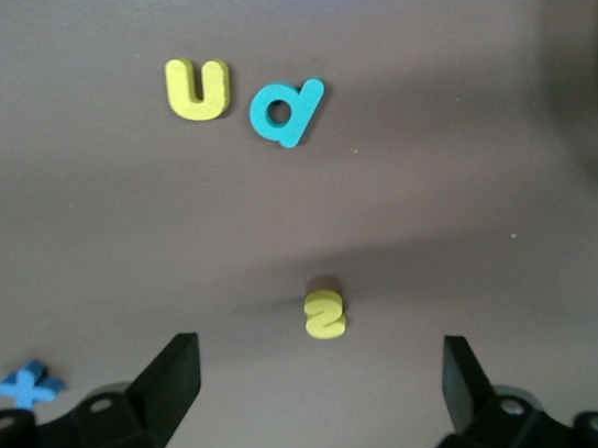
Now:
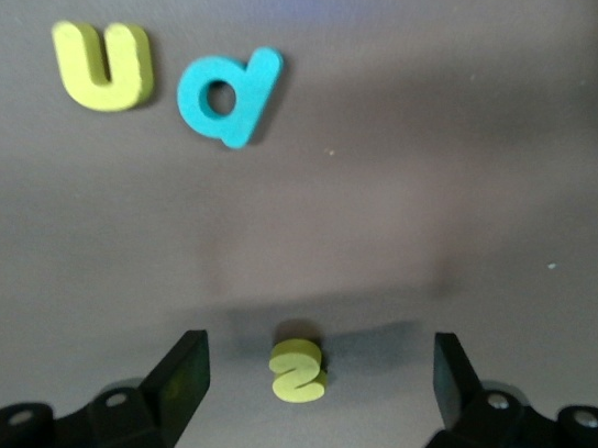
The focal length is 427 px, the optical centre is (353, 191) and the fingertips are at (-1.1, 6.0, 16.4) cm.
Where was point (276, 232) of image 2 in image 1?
[313, 208]
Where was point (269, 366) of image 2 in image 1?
[304, 309]
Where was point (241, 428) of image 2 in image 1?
[278, 360]
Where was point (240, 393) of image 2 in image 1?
[279, 332]
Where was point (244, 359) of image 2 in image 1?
[283, 305]
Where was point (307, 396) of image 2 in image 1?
[331, 334]
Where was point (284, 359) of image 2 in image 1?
[315, 304]
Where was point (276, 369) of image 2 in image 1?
[309, 311]
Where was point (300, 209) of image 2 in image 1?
[331, 191]
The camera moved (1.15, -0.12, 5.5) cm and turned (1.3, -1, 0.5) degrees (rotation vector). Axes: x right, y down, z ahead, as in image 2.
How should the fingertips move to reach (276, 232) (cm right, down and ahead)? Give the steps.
In image 1: (313, 208)
Lens distortion: small
Corrected for the turn = (313, 208) rotated by (-1.3, 1, -0.5) degrees = (321, 218)
Disparity in x = 321 - 276 = 45 px
Pixels from centre = 321 - 353 = -32 px
Depth = (focal length * move right - pixels from centre * move ahead) / disparity = (427 * 1.15 - (-32) * 5.5) / 45 = (491.05 - (-176)) / 45 = 667.05 / 45 = 14.8 cm
Right of the camera = (x - centre x) * depth / focal length = (276 - 353) * 14.8 / 427 = -2.7 cm
Down from the camera = (y - centre y) * depth / focal length = (232 - 191) * 14.8 / 427 = 1.4 cm
Offset = (right, down, depth) - fingertips = (-2.7, 1.4, 14.8) - (-1.1, 6.0, 16.4) = (-1.6, -4.6, -1.6) cm
Between the fingers? no
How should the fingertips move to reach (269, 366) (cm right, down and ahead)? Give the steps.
In image 1: (304, 309)
Lens distortion: small
Corrected for the turn = (304, 309) rotated by (-1.3, 1, -0.5) degrees = (312, 320)
Disparity in y = 320 - 366 = -46 px
Pixels from centre = 320 - 191 = 129 px
Depth = (focal length * move down - pixels from centre * move ahead) / disparity = (427 * (-0.12) - 129 * 5.5) / (-46) = (-51.24 - 709.5) / (-46) = -760.74 / (-46) = 16.5 cm
Right of the camera = (x - centre x) * depth / focal length = (269 - 353) * 16.5 / 427 = -3.2 cm
Down from the camera = (y - centre y) * depth / focal length = (366 - 191) * 16.5 / 427 = 6.8 cm
Offset = (right, down, depth) - fingertips = (-3.2, 6.8, 16.5) - (-1.1, 6.0, 16.4) = (-2.1, 0.8, 0.1) cm
Between the fingers? maybe
